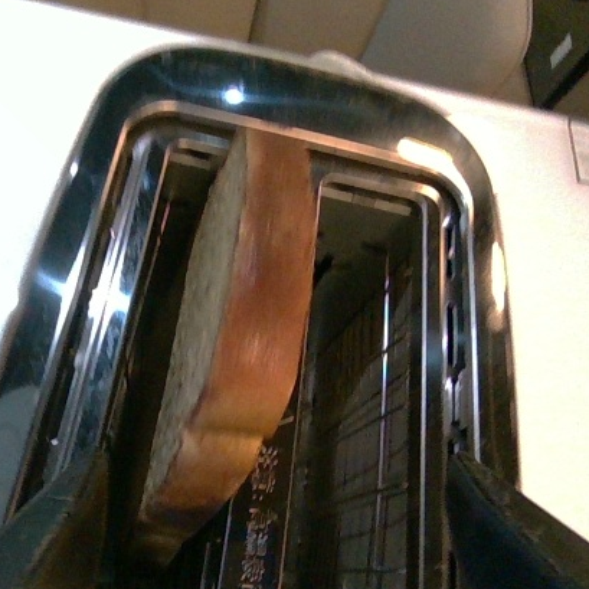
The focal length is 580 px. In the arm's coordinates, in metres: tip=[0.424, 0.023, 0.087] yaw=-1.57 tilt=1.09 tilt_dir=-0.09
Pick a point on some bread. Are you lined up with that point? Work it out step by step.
Bread: pixel (235, 334)
Going straight down, the gripper lands at: (220, 540)
Error right in the image: about -0.005 m (measured parallel to the ground, though from here the point appears right of the landing spot)
Error up in the image: about 0.034 m
Image right, in the arm's axes = (cos(yaw), sin(yaw)) = (cos(-1.57), sin(-1.57)) = (0.001, -1.000)
Image up, in the arm's axes = (-sin(yaw), cos(yaw)) = (1.000, 0.001)
Move = error right * image right + error up * image up = -0.005 * (0.001, -1.000) + 0.034 * (1.000, 0.001) = (0.034, 0.005) m
Goal = tip + move = (0.424, 0.023) + (0.034, 0.005) = (0.458, 0.028) m
Length of the move = sqrt(0.034^2 + 0.005^2) = 0.034 m
Lined up (within 0.02 m)? 0.034 >= 0.02, so no
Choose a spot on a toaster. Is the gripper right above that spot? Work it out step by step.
Toaster: pixel (127, 118)
Going straight down, the gripper lands at: (220, 540)
Error right in the image: about -0.038 m
Error up in the image: about 0.133 m
Image right, in the arm's axes = (cos(yaw), sin(yaw)) = (cos(-1.57), sin(-1.57)) = (0.001, -1.000)
Image up, in the arm's axes = (-sin(yaw), cos(yaw)) = (1.000, 0.001)
Move = error right * image right + error up * image up = -0.038 * (0.001, -1.000) + 0.133 * (1.000, 0.001) = (0.133, 0.038) m
Goal = tip + move = (0.424, 0.023) + (0.133, 0.038) = (0.557, 0.061) m
Length of the move = sqrt(0.133^2 + 0.038^2) = 0.138 m
Lined up (within 0.02 m)? 0.138 >= 0.02, so no
